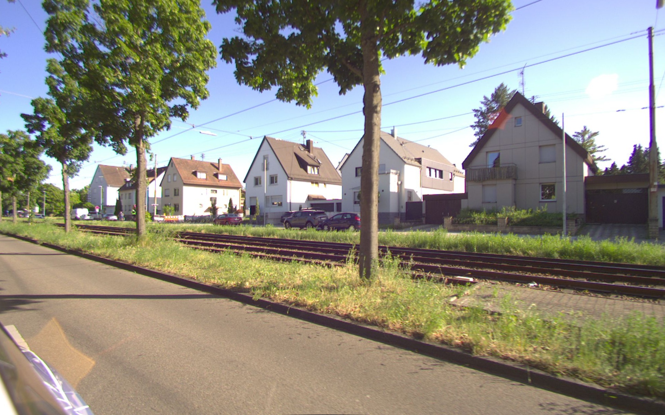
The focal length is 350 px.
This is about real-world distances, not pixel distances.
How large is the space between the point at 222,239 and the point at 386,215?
16.3 meters

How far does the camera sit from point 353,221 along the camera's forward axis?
25.2 m

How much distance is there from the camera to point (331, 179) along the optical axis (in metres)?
51.8

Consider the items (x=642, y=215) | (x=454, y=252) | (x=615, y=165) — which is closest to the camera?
(x=454, y=252)

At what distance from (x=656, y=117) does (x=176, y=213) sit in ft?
214

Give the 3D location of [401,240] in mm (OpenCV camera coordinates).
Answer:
(3165, 1425, 14810)

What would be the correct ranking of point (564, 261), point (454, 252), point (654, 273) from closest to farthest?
point (654, 273), point (564, 261), point (454, 252)

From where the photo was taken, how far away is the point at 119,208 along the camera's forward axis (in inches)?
3102

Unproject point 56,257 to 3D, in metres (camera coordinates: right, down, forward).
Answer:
(-9.92, 1.82, 12.65)

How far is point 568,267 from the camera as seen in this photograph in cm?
1013

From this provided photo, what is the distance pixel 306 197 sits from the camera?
154 feet

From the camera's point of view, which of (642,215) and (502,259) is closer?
(502,259)

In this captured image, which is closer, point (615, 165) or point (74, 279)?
point (74, 279)

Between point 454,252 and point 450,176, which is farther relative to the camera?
point 450,176

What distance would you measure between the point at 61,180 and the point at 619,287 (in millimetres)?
23859

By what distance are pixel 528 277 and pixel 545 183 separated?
20.6 meters

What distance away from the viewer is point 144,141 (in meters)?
12.8

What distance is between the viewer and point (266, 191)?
155ft

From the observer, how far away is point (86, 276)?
8.68m

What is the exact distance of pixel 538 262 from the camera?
10648 mm

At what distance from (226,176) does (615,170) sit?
8412cm

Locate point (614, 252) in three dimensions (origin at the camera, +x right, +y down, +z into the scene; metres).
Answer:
(8.24, 1.28, 9.91)

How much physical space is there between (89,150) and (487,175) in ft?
89.5
